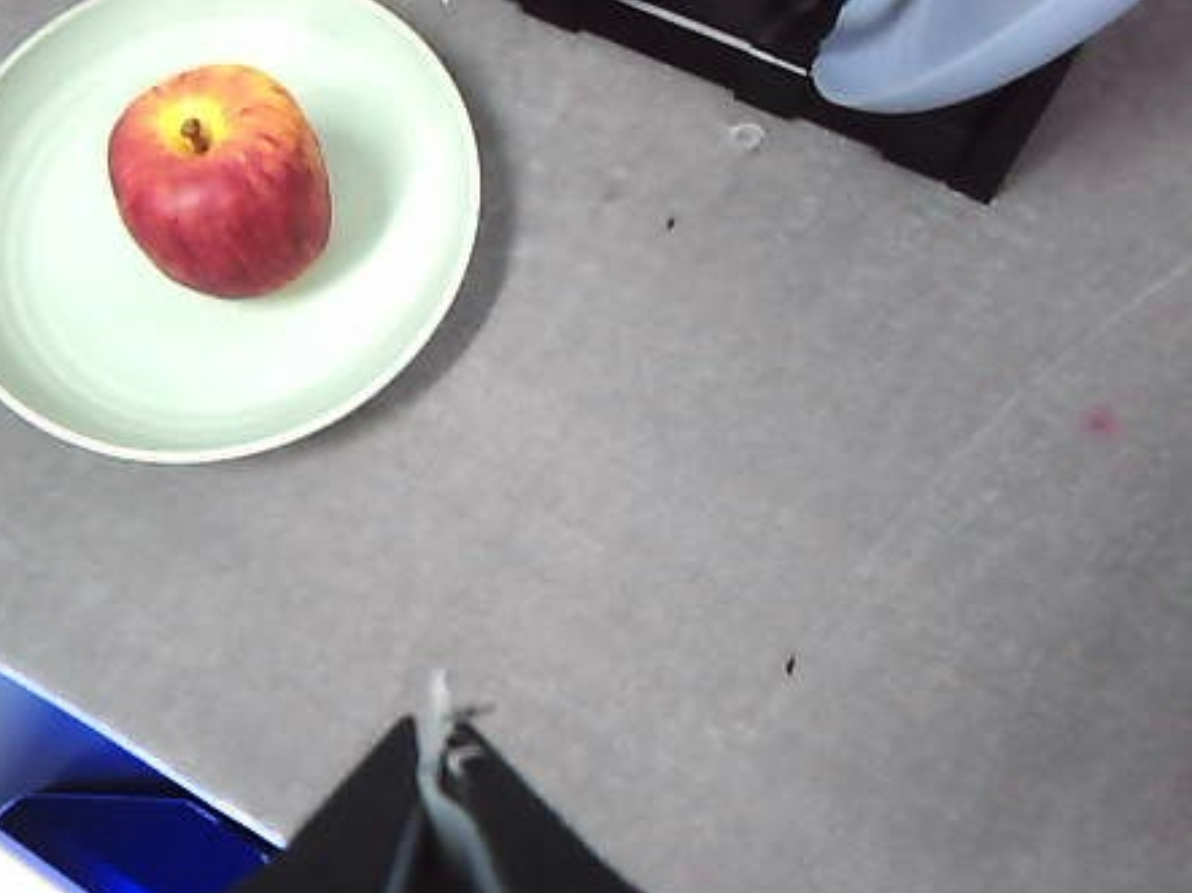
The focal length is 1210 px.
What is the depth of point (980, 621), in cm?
39.0
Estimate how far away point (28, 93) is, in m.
0.46
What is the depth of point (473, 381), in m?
0.43
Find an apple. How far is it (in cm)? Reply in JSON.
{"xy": [219, 182], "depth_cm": 38.0}
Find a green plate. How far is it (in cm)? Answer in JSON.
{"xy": [125, 362], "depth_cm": 43.7}
